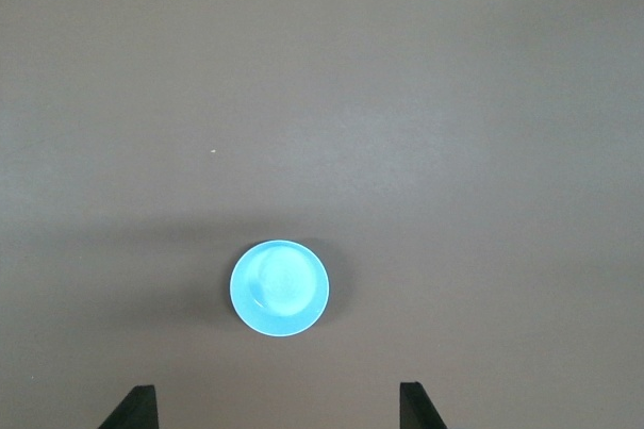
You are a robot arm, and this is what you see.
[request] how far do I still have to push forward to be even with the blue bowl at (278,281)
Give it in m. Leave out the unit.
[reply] 0.379
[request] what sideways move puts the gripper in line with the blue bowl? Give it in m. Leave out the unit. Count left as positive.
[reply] 0.022
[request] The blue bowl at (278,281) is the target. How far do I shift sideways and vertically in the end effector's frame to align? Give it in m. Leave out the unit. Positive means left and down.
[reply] (0.022, 0.037)
